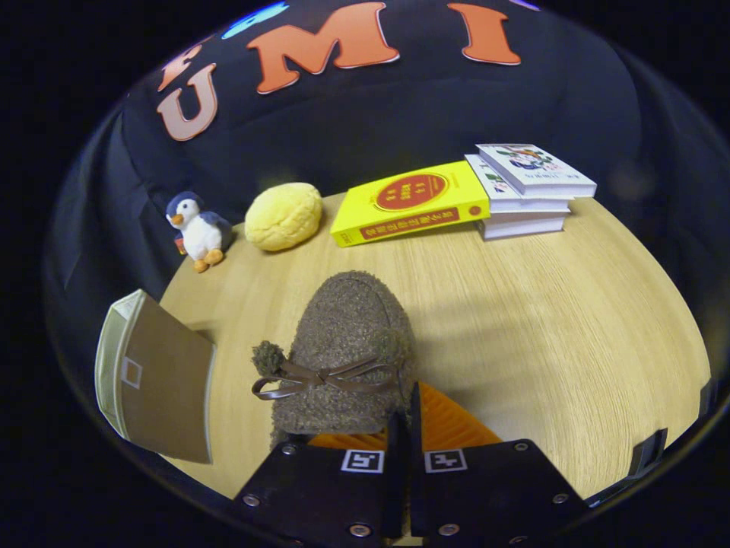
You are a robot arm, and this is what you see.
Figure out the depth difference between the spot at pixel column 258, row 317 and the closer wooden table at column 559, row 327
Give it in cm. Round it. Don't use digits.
Seventeen centimetres.
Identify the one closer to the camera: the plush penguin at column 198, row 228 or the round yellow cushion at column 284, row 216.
The round yellow cushion.
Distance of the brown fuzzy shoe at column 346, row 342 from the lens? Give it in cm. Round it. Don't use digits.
Fourteen centimetres.
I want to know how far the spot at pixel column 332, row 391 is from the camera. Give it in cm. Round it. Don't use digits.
Eleven centimetres.
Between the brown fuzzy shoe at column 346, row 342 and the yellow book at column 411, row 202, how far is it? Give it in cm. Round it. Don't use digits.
Thirty-one centimetres.
